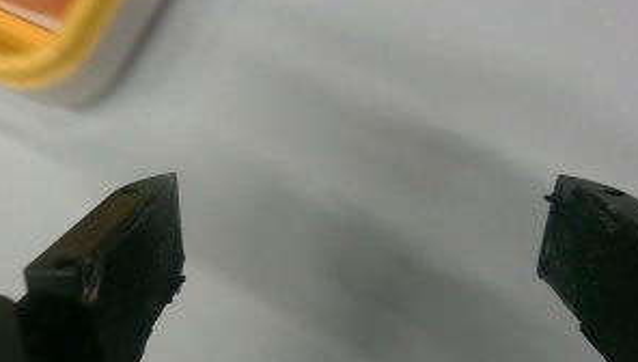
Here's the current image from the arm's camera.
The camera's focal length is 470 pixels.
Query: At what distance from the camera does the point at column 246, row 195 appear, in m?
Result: 0.165 m.
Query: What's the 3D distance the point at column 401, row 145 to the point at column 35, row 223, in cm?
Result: 13.4 cm.
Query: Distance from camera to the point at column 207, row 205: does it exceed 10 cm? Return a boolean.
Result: True
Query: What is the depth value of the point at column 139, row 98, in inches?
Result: 6.8 in.
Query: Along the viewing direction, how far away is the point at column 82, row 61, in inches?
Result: 5.7 in.
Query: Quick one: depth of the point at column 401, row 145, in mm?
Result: 167 mm.
